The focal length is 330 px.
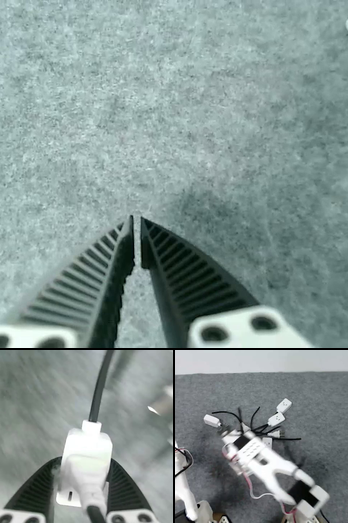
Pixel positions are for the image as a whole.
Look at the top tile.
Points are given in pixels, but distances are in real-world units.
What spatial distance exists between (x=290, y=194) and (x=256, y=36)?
7.6cm

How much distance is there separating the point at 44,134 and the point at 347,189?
0.141m

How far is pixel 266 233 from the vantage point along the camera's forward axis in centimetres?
14.4

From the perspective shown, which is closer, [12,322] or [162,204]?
[12,322]

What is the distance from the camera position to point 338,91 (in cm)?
15.3

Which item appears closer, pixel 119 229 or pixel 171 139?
pixel 119 229

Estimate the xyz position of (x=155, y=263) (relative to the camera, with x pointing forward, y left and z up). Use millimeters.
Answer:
(100, 6, -27)

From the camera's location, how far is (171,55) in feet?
0.521

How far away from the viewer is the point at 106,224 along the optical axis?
149mm

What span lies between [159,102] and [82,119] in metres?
0.038

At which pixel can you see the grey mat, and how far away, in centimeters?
(157, 108), 15.6 centimeters

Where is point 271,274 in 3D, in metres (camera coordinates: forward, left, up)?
(0.142, -0.041, -0.043)

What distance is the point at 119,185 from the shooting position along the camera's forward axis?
0.496 ft

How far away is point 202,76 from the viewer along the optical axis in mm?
157

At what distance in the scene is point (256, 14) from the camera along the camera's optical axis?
0.519 ft

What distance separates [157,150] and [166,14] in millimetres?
68

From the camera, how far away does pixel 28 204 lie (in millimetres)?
153
